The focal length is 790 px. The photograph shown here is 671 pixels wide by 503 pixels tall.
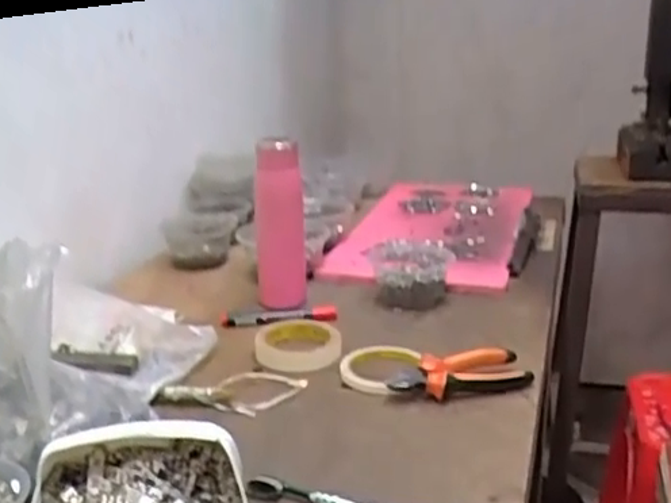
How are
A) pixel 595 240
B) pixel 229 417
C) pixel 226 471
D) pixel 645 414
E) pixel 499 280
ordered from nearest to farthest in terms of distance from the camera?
pixel 226 471 < pixel 229 417 < pixel 499 280 < pixel 645 414 < pixel 595 240

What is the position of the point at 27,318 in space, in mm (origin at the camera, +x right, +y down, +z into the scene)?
(-253, 55, 636)

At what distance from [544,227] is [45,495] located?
980 mm

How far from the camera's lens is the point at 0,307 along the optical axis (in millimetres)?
631

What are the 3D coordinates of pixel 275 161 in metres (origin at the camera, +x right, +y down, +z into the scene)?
(-0.076, -0.114, 0.995)

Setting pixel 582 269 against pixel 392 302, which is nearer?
pixel 392 302

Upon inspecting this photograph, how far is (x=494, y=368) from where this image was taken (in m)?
0.822

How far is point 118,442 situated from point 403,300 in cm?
52.0

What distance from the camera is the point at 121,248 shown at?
117.9 centimetres

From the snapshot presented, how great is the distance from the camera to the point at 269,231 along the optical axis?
104.0 centimetres

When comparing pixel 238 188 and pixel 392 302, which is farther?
pixel 238 188

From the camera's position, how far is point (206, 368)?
861mm

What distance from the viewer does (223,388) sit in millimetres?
787

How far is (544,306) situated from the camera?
1059 millimetres

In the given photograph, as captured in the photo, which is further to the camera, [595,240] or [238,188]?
[595,240]

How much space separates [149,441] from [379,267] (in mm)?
607

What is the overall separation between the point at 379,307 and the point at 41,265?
0.495 metres

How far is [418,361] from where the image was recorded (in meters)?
0.833

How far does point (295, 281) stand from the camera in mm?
1081

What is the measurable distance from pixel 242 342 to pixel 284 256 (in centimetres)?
18.5

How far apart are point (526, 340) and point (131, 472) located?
0.588 meters

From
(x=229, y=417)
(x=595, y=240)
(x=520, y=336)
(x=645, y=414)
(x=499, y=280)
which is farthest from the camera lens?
(x=595, y=240)

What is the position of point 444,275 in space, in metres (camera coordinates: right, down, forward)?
(0.146, 0.032, 1.068)
